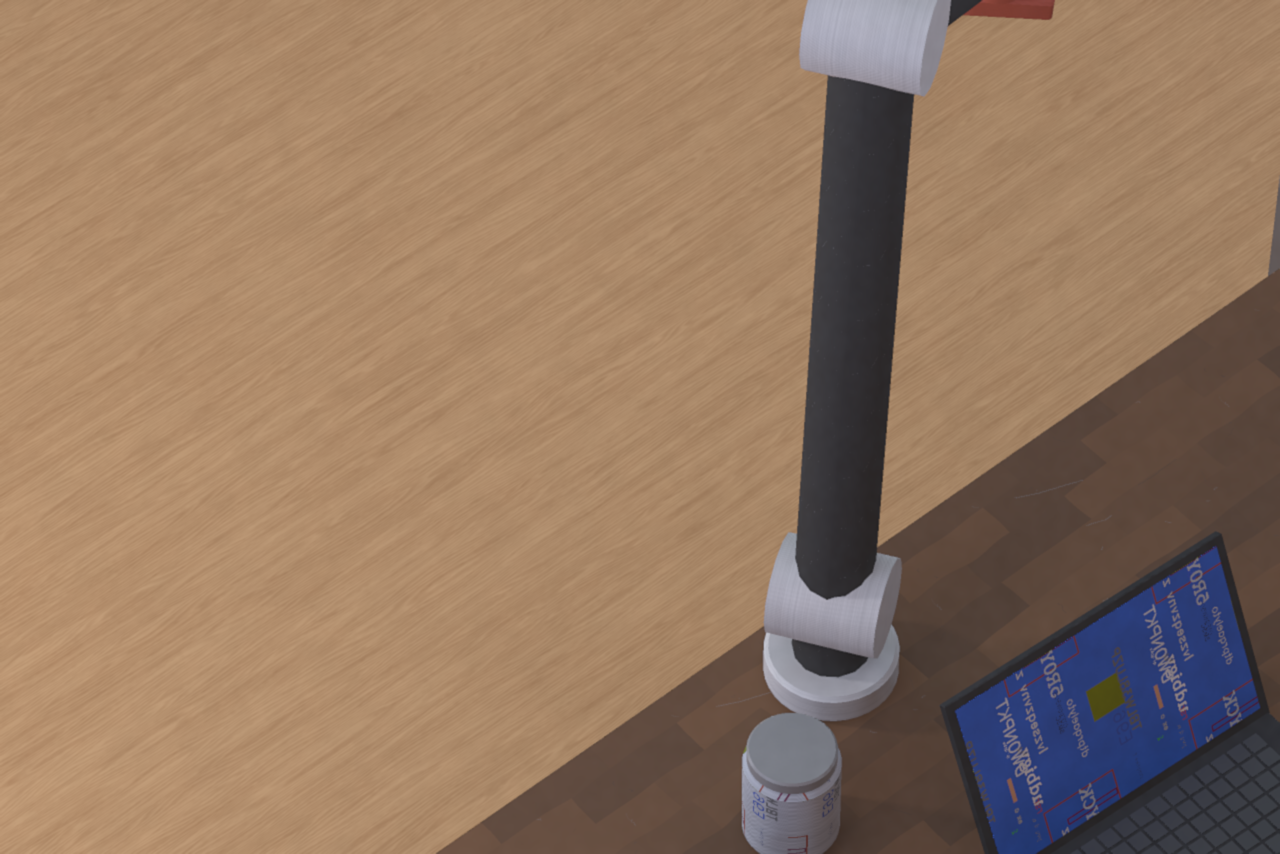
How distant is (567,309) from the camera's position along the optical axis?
620.0 centimetres

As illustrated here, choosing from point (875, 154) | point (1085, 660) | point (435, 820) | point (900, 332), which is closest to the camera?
point (875, 154)

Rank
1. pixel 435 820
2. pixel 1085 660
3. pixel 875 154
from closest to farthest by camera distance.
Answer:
pixel 875 154
pixel 1085 660
pixel 435 820

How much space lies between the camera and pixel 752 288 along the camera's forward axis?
6.217 meters

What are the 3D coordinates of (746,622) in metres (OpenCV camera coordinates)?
(0.115, 0.212, 5.909)

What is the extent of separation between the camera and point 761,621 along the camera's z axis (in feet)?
19.389

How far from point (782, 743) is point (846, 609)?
14.5 centimetres

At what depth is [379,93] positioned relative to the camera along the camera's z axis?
21.059ft

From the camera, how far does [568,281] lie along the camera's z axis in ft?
20.430

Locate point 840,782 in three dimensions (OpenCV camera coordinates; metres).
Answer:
(0.176, 0.312, 4.782)

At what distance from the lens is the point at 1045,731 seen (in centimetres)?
476.8

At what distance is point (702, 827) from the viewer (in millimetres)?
4847

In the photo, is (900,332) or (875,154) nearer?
(875,154)

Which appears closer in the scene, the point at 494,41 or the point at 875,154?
the point at 875,154

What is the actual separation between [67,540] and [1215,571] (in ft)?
5.345

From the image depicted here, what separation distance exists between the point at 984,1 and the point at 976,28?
5.312 feet

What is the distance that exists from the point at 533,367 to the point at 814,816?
57.50 inches

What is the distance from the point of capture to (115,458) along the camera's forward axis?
6.066 metres

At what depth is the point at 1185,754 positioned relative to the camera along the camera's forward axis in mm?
4866

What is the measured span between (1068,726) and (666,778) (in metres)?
0.370

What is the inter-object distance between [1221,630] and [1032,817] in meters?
0.245

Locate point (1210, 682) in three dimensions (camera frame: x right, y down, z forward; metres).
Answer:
(0.508, 0.228, 4.859)

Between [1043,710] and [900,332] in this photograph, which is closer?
[1043,710]
